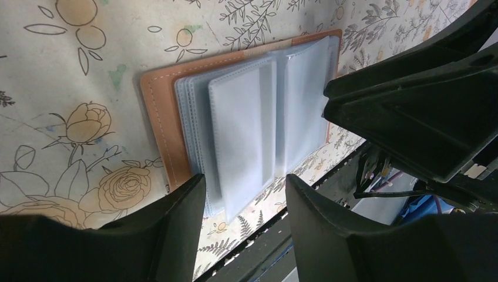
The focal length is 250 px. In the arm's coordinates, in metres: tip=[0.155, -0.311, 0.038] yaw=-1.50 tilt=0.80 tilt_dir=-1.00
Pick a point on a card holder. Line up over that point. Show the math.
Card holder: pixel (242, 91)
Where the gripper would land: (232, 166)
Error right in the image ≈ 0.009 m
Error up in the image ≈ 0.045 m
Image right, in the arm's axes = (cos(yaw), sin(yaw)) = (cos(-1.50), sin(-1.50)) = (0.071, -0.997)
Image up, in the arm's axes = (-sin(yaw), cos(yaw)) = (0.997, 0.071)
Move = error right · image right + error up · image up = 0.009 · (0.071, -0.997) + 0.045 · (0.997, 0.071) = (0.046, -0.006) m
Goal = tip + move = (0.155, -0.311) + (0.046, -0.006) = (0.201, -0.317) m
Distance to move = √(0.046² + (-0.006)²) = 0.046 m
Already lined up (within 0.02 m)? 0.046 ≥ 0.02, so no
